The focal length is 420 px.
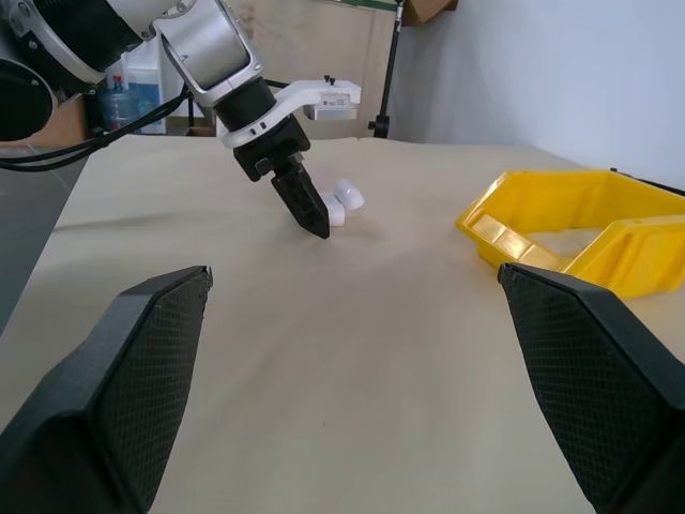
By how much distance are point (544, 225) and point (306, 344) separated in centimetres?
29.7

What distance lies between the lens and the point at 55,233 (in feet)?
1.220

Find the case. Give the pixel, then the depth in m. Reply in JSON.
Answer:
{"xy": [345, 201], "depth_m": 0.432}

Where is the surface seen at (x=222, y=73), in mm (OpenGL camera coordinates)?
(-83, 134, -309)

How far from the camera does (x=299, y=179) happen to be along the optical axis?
372 mm

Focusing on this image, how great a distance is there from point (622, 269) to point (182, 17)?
36.7 cm

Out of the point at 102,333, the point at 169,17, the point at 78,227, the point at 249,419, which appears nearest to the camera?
the point at 102,333

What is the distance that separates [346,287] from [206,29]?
212 millimetres

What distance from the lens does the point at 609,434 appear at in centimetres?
6.5

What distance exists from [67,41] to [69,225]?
0.179 m

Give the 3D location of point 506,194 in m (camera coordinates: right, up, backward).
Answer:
(0.158, 0.057, -0.387)

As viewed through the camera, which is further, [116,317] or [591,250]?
[591,250]

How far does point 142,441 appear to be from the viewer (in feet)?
0.216

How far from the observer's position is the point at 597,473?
0.219 feet

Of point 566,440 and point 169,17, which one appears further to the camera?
point 169,17

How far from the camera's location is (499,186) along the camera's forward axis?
380 millimetres

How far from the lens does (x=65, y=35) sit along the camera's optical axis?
0.265 metres

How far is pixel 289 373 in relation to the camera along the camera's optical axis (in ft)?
0.804
